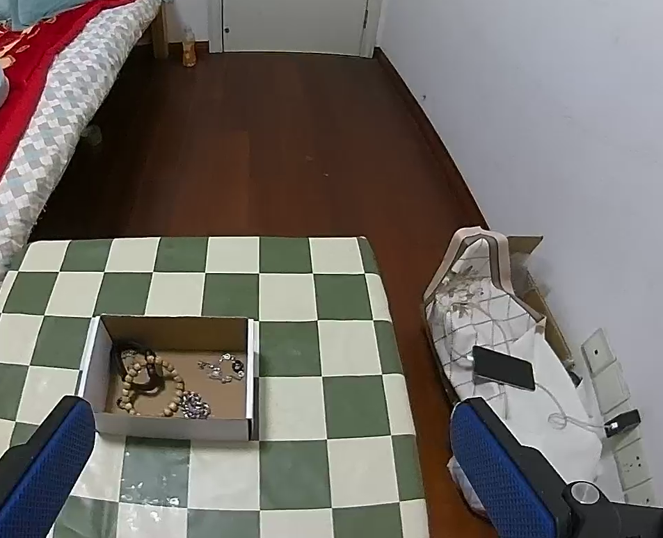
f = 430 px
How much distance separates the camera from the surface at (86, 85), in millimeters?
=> Around 927 mm.
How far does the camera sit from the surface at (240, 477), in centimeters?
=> About 40.3 cm.
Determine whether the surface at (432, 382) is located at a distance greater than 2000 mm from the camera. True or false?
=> false
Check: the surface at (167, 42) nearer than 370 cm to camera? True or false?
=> true
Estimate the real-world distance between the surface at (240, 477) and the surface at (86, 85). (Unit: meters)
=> Somewhere around 1.039 m.
